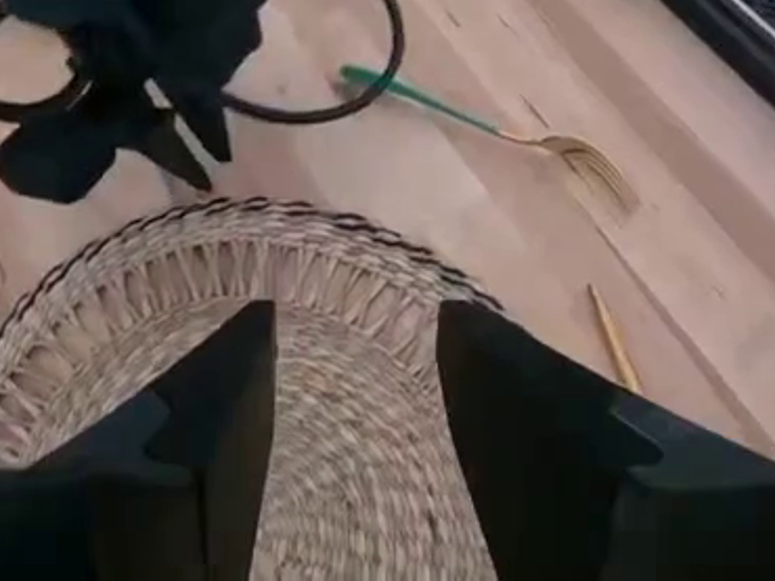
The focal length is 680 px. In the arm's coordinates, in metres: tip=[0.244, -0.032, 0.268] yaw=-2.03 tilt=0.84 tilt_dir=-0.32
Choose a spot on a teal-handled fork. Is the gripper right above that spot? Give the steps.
Teal-handled fork: at (453, 112)
Spot straight below the gripper: (393, 483)
Error right in the picture ≈ 0.053 m
Error up in the picture ≈ 0.224 m
Picture right, in the arm's axes = (cos(yaw), sin(yaw)) = (cos(-2.03), sin(-2.03)) = (-0.443, -0.896)
Picture up, in the arm's axes = (-sin(yaw), cos(yaw)) = (0.896, -0.443)
Move = error right × picture right + error up × picture up = 0.053 × (-0.443, -0.896) + 0.224 × (0.896, -0.443) = (0.177, -0.147) m
Goal = tip + move = (0.244, -0.032) + (0.177, -0.147) = (0.421, -0.179) m
Distance to move = √(0.177² + (-0.147)²) = 0.230 m
Lined up (within 0.02 m)? 0.230 ≥ 0.02, so no
